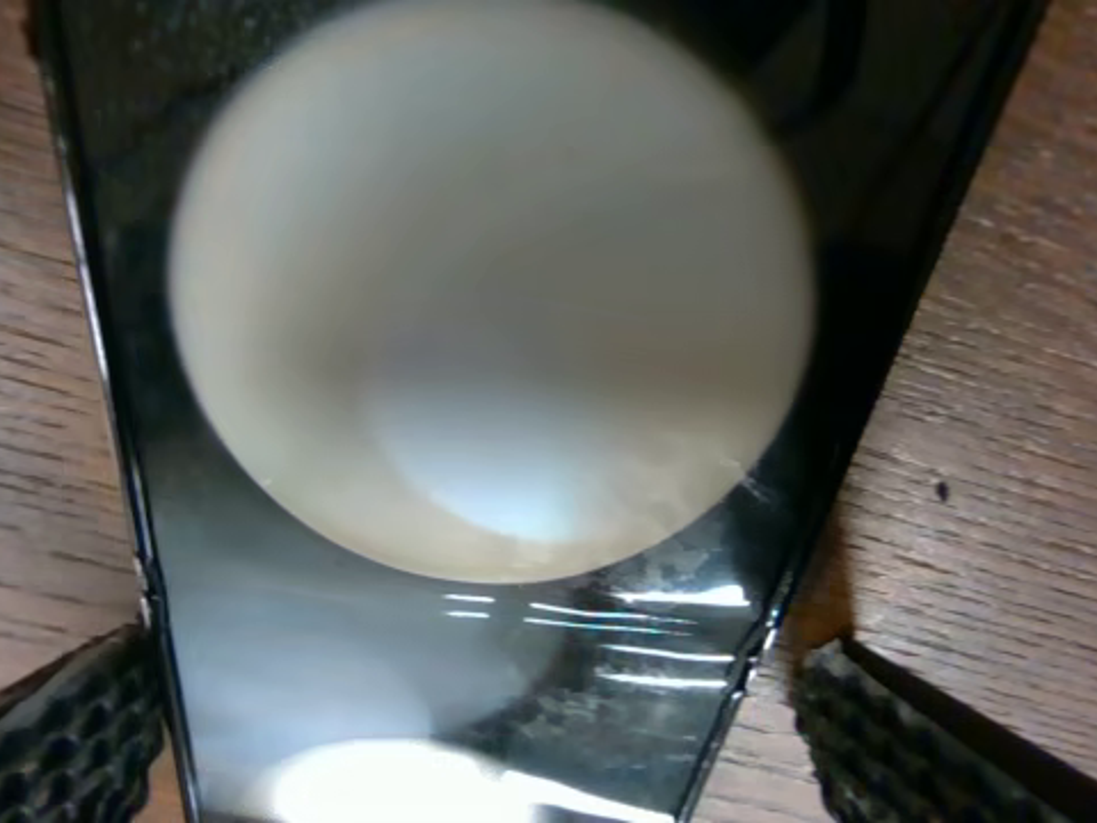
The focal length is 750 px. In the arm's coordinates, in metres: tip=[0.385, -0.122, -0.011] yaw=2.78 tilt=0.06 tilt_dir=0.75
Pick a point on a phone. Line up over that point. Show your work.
Phone: at (334, 666)
Going straight down, the gripper lands at: (494, 675)
Offset right in the picture ≈ -0.020 m
Offset up in the picture ≈ 0.004 m
Picture right, in the arm's axes = (cos(yaw), sin(yaw)) = (cos(2.78), sin(2.78)) = (-0.935, 0.354)
Picture up, in the arm's axes = (-sin(yaw), cos(yaw)) = (-0.354, -0.935)
Move = offset right × picture right + offset up × picture up = -0.020 × (-0.935, 0.354) + 0.004 × (-0.354, -0.935) = (0.017, -0.011) m
Goal = tip + move = (0.385, -0.122) + (0.017, -0.011) = (0.402, -0.133) m
Distance to move = √(0.017² + (-0.011)²) = 0.02025 m
Lined up to begin with (within 0.02 m)? 0.02025 ≥ 0.02, so no
